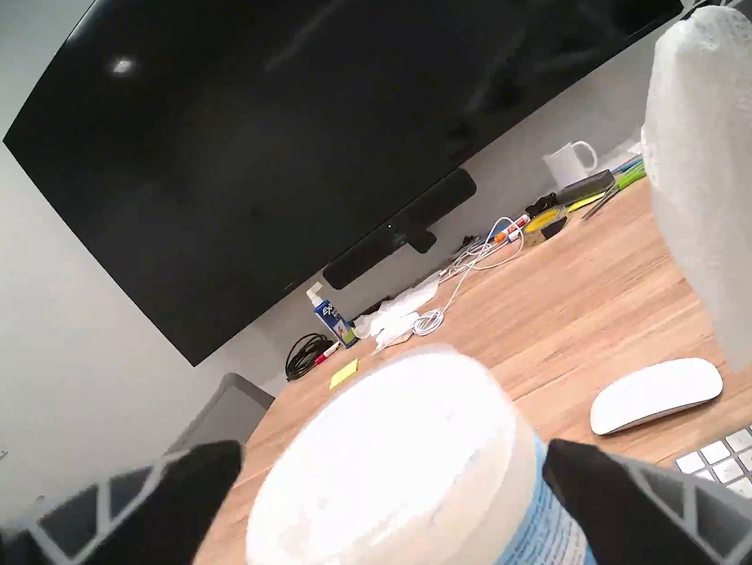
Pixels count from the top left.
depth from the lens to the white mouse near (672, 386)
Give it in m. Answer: ~0.351 m
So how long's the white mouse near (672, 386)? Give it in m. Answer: ~0.110 m
